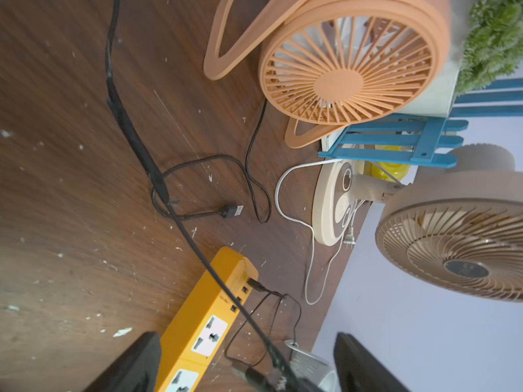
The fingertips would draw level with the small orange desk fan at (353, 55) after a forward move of 0.12 m.
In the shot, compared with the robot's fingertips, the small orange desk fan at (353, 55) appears higher.
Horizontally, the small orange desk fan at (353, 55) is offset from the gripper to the right.
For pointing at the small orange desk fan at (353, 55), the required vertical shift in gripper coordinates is up.
